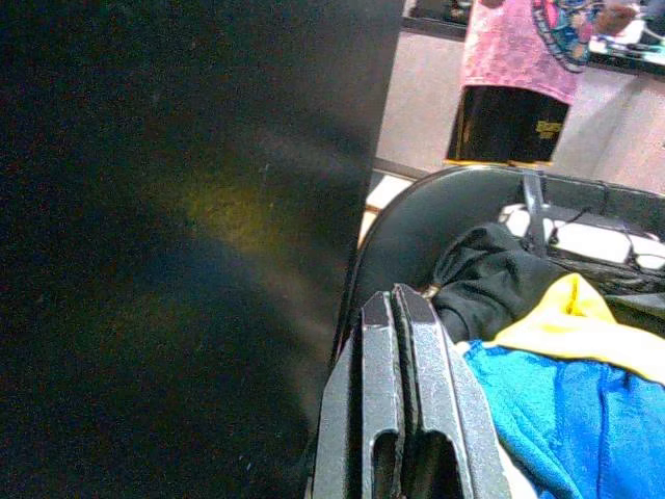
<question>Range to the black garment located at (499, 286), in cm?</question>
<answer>I'd estimate 31.9cm.</answer>
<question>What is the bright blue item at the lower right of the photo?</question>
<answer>A piece of blue fabric, likely clothing</answer>
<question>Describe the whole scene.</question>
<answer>A gripper points into a black container holding blue, yellow and black fabric, along with something white. A large dark panel fills the left side of the photo. In the background, a person in a pink top and black bottoms stands in front of a pale surface with a cluttered top.</answer>
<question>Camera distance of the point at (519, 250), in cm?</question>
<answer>The depth is 33.5cm.</answer>
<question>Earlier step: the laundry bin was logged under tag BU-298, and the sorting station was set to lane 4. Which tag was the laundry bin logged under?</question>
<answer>BU-298</answer>
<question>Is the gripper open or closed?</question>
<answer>The gripper looks closed, with its fingers together.</answer>
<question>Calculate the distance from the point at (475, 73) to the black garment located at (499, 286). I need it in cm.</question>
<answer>It's about 88.8cm.</answer>
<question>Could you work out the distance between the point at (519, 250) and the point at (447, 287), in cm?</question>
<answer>Roughly 6.7cm.</answer>
